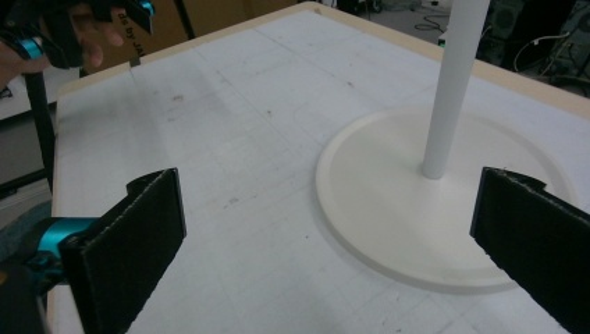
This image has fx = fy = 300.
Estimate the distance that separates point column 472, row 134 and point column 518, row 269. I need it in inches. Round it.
I get 10 in.

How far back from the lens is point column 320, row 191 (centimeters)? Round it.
It's roughly 27 cm from the lens.

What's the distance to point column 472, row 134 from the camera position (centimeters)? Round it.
30 cm, roughly.

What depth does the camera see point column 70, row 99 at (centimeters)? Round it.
Looks like 50 cm.

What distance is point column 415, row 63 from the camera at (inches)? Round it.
Close to 17 in.

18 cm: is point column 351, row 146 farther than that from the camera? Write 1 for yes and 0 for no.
1

